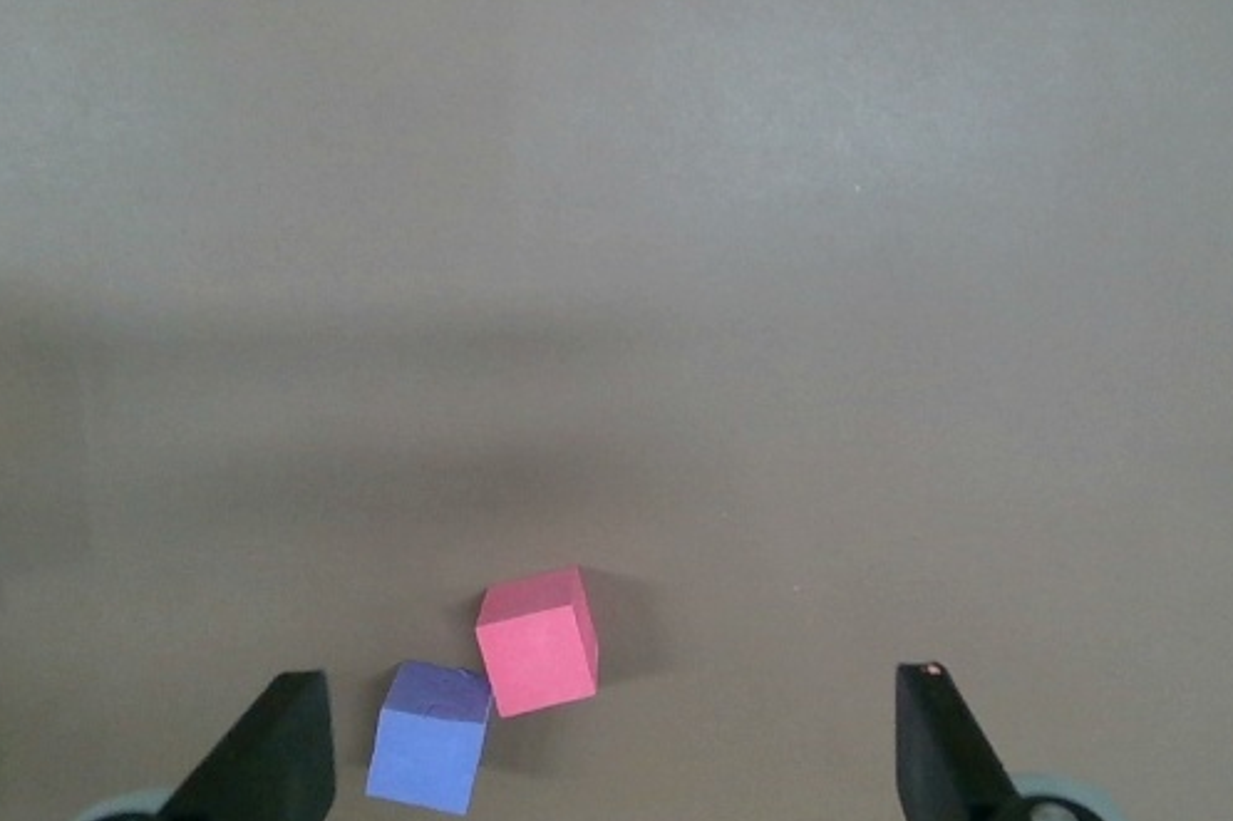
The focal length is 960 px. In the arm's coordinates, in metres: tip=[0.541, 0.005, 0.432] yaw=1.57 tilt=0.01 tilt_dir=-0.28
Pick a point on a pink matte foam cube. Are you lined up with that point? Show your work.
Pink matte foam cube: at (534, 623)
Spot straight below the gripper: (658, 336)
Error right in the image ≈ -0.074 m
Error up in the image ≈ -0.160 m
Image right, in the arm's axes = (cos(yaw), sin(yaw)) = (cos(1.57), sin(1.57)) = (0.001, 1.000)
Image up, in the arm's axes = (-sin(yaw), cos(yaw)) = (-1.000, 0.001)
Move = error right × image right + error up × image up = -0.074 × (0.001, 1.000) + (-0.160) × (-1.000, 0.001) = (0.160, -0.074) m
New position = tip + move = (0.541, 0.005) + (0.160, -0.074) = (0.701, -0.069) m
Length of the move = √(0.160² + (-0.074)²) = 0.176 m
Lined up (within 0.02 m)? 0.176 ≥ 0.02, so no
